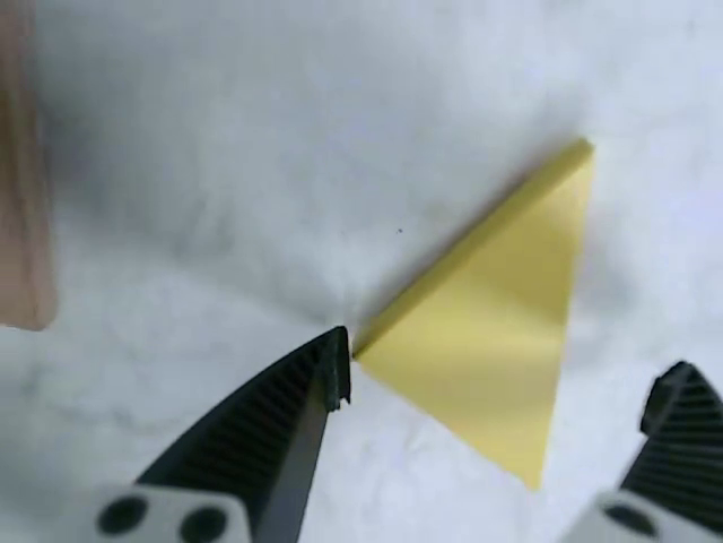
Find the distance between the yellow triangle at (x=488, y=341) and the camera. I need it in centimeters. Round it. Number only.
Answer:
12
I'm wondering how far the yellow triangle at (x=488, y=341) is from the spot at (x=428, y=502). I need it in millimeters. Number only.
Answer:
68
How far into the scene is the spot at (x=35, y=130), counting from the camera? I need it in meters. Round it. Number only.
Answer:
0.10
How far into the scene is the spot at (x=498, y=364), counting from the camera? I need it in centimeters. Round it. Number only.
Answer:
13
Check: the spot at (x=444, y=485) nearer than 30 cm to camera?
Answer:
yes
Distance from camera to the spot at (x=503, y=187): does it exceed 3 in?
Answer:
yes
